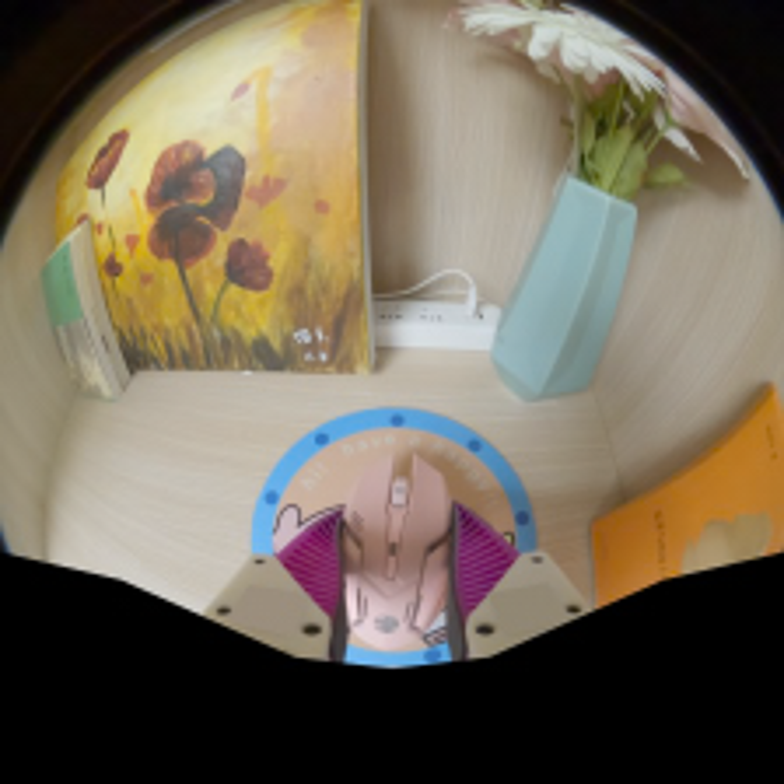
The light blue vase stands 0.197 m high.
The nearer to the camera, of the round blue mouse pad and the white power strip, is the round blue mouse pad.
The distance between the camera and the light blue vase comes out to 0.187 m.
